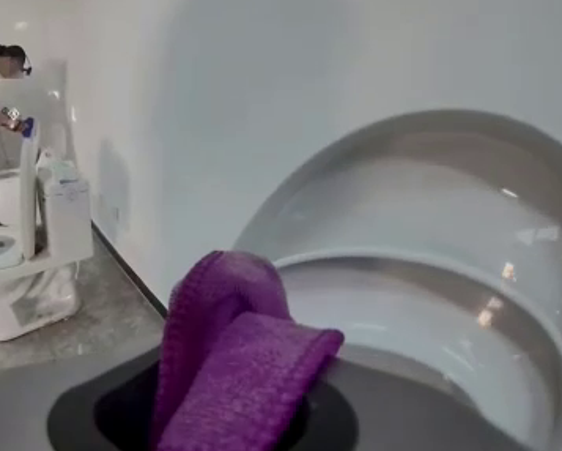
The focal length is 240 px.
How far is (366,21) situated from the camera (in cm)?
38.8

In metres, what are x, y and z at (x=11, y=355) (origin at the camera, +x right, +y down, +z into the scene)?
(-1.077, 0.597, 0.515)

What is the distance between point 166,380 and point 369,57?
0.55 m

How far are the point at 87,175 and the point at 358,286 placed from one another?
1980 millimetres

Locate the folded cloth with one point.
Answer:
(233,372)

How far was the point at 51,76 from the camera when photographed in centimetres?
134.9

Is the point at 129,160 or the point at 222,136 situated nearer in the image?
the point at 222,136

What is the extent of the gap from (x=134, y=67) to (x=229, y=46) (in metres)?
0.61

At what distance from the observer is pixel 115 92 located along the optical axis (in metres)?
0.94

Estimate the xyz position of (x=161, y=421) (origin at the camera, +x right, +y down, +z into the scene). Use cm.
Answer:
(-3.7, 7.1, 6.3)

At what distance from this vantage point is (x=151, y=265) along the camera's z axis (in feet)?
3.37

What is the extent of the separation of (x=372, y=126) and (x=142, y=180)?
103.4cm

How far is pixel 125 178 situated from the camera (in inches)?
40.42

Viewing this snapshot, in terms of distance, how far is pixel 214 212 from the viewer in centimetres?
71.9

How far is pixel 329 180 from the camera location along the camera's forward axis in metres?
0.20

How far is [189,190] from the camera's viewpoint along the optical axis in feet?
2.50

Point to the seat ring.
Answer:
[455,325]

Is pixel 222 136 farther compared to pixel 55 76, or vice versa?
pixel 55 76

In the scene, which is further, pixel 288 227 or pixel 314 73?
pixel 314 73
